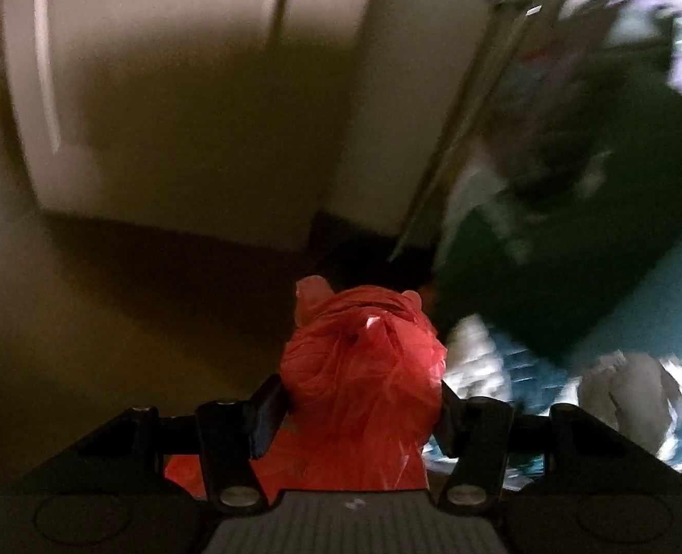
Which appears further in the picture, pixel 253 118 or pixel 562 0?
pixel 253 118

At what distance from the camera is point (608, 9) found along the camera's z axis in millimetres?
301

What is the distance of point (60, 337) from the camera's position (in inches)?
25.62

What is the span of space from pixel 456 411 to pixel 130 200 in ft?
2.948

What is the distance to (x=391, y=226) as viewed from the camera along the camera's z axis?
897 mm

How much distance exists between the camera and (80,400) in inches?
22.95

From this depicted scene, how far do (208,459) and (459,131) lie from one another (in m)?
0.655

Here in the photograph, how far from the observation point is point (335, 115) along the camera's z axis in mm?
640

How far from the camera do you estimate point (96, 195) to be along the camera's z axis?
0.790 meters

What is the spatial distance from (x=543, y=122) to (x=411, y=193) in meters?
0.388

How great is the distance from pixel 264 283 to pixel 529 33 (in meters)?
0.726

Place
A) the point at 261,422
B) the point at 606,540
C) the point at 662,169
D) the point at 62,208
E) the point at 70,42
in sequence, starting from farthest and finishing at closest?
1. the point at 62,208
2. the point at 70,42
3. the point at 662,169
4. the point at 261,422
5. the point at 606,540

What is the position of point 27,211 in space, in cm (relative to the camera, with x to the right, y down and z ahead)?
(-92.8, -20.2, 85.3)

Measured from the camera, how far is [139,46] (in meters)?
0.540

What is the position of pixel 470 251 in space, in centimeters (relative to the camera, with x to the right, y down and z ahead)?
(16.0, -3.2, 46.2)

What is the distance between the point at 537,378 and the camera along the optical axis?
0.341 meters

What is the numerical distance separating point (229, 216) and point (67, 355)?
466 millimetres

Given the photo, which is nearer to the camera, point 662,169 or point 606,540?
point 606,540

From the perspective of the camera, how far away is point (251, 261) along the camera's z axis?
2.910 ft

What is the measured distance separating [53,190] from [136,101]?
15.39 inches

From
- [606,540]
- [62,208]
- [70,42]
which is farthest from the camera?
[62,208]

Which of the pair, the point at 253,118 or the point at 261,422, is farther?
the point at 253,118

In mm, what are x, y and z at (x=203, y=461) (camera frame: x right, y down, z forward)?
(-30, 39, 73)
